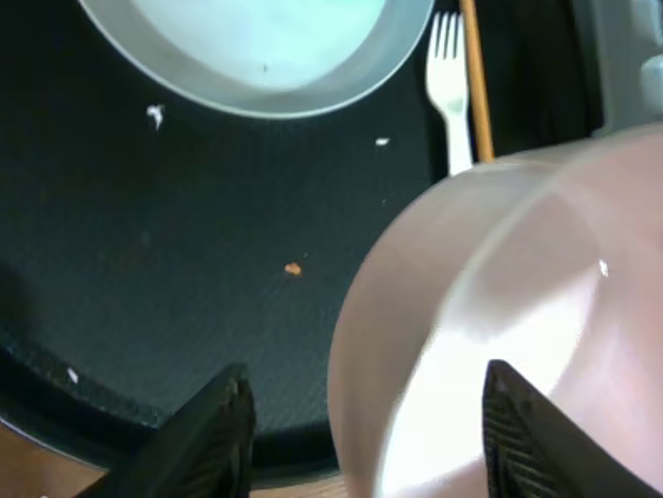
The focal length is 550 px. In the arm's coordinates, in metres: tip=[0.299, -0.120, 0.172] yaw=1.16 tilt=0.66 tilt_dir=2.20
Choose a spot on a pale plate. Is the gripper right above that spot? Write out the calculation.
Pale plate: pixel (254, 55)
Where the gripper would land: (232, 303)
Offset right in the picture ≈ 0.006 m
Offset up in the picture ≈ 0.121 m
Picture right, in the arm's axes = (cos(yaw), sin(yaw)) = (cos(1.16), sin(1.16)) = (0.399, 0.917)
Picture up, in the arm's axes = (-sin(yaw), cos(yaw)) = (-0.917, 0.399)
Move = offset right × picture right + offset up × picture up = 0.006 × (0.399, 0.917) + 0.121 × (-0.917, 0.399) = (-0.109, 0.054) m
New position = tip + move = (0.299, -0.120) + (-0.109, 0.054) = (0.190, -0.066) m
Distance to move = √((-0.109)² + 0.054²) = 0.122 m
Lined up (within 0.02 m)? 0.122 ≥ 0.02, so no
